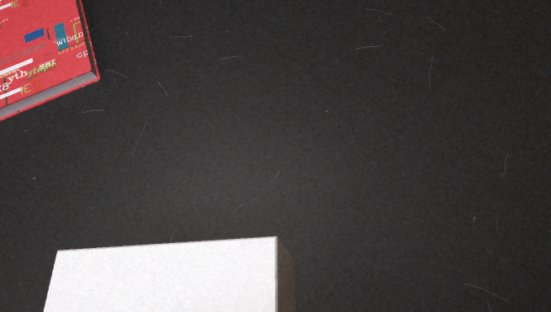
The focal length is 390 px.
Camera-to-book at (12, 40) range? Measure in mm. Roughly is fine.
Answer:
296
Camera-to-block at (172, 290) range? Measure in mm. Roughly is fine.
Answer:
153
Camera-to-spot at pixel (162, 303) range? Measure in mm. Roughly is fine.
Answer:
152
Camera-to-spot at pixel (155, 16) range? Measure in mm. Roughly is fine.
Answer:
298
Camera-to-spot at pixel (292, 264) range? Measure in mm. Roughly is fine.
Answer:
192
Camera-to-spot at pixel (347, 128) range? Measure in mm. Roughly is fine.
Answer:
229
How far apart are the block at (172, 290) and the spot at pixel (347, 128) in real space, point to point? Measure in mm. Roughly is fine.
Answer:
132
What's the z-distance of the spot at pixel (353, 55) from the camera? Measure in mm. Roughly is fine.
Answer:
251
